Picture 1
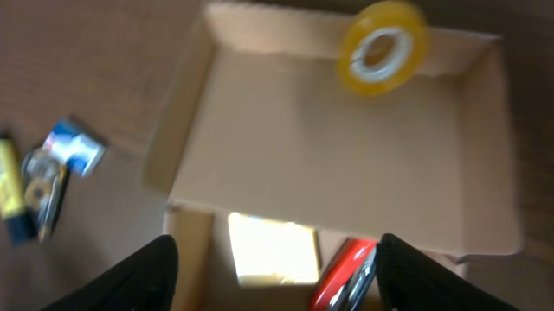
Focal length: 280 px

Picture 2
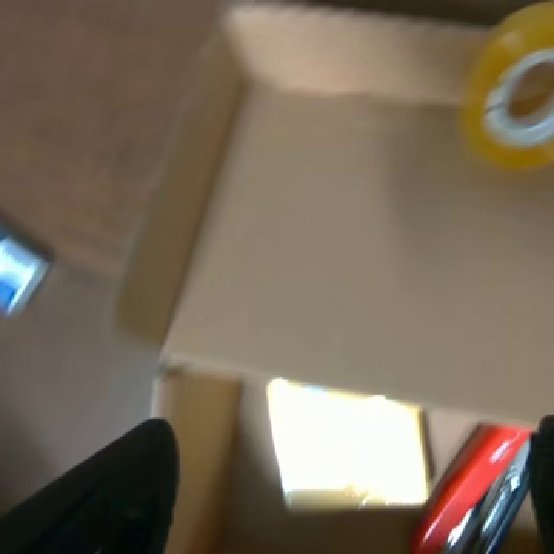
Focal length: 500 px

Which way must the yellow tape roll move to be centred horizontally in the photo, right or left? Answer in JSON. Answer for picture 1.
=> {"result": "left"}
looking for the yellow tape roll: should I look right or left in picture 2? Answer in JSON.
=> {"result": "right"}
